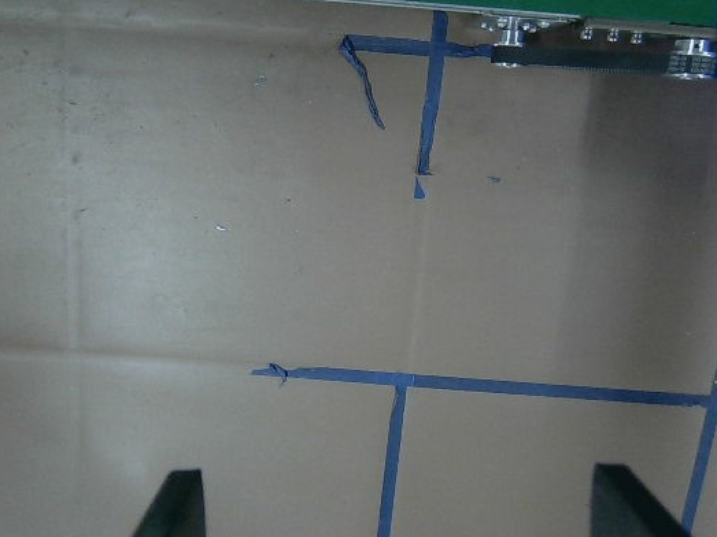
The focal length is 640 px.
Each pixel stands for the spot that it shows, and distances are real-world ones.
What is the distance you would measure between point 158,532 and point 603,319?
1.379ft

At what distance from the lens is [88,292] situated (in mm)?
467

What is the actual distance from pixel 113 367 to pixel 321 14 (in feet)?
0.983

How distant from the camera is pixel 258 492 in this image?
1.669ft

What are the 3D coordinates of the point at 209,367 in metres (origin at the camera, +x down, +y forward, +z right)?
(0.075, 0.483, -0.113)

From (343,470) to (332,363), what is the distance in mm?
90

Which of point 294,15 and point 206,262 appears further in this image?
point 206,262

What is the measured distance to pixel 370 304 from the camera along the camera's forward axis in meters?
0.472

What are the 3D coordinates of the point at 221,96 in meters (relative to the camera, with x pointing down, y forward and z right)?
(-0.118, 0.434, -0.094)

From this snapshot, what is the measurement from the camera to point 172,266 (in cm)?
46.3

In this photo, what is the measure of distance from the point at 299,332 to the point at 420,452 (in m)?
0.135

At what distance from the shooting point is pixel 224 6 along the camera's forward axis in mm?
419

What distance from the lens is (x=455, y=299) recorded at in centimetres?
47.2

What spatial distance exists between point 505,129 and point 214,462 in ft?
1.095

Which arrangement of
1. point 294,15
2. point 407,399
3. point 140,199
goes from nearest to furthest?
point 294,15
point 140,199
point 407,399

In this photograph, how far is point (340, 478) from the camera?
19.94 inches

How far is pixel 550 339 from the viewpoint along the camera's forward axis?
1.574ft

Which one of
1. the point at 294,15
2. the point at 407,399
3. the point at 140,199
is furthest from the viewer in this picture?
the point at 407,399

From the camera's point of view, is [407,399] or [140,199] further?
[407,399]

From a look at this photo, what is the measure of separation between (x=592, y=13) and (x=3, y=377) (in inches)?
18.82

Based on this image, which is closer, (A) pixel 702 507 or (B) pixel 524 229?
(B) pixel 524 229

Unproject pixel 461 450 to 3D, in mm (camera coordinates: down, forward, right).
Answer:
(141, 501, 80)

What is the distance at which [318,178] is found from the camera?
44.8 cm
